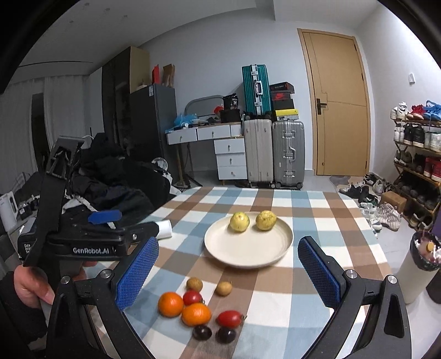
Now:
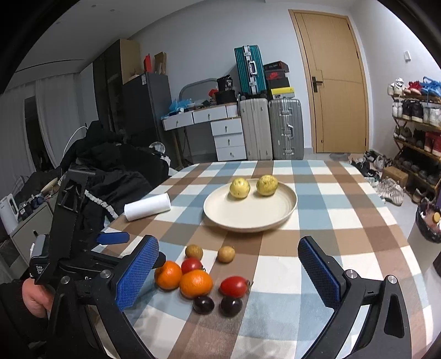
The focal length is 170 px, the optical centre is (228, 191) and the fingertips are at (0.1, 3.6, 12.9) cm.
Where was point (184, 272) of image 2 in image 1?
[186, 304]
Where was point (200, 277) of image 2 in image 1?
[201, 310]
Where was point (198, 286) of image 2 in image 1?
[199, 317]
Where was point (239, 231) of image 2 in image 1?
[237, 267]
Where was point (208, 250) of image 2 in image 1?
[208, 282]
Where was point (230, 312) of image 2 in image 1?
[225, 340]
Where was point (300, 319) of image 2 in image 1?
[286, 349]
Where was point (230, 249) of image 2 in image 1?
[228, 285]
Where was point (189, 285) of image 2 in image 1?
[191, 316]
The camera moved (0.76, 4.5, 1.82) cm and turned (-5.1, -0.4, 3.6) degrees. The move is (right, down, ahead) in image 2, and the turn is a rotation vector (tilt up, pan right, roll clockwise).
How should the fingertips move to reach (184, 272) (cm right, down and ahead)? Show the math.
Same point in image 1: (186, 304)
Lens distortion: too large to triangulate
Depth by eye: about 21.6 cm
Right of the camera: about -6.2 cm
Down from the camera: about 11.4 cm
From the fingertips = (right, down, depth) - fingertips = (-6.2, 11.4, 21.6) - (0.1, 3.6, 12.9) = (-6.3, 7.8, 8.7) cm
Between the fingers? no
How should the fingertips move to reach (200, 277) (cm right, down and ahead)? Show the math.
Same point in image 1: (201, 310)
Lens distortion: too large to triangulate
Depth by eye: about 18.7 cm
Right of the camera: about -3.4 cm
Down from the camera: about 10.5 cm
From the fingertips = (right, down, depth) - fingertips = (-3.4, 10.5, 18.7) - (0.1, 3.6, 12.9) = (-3.5, 6.9, 5.8) cm
Between the fingers? no
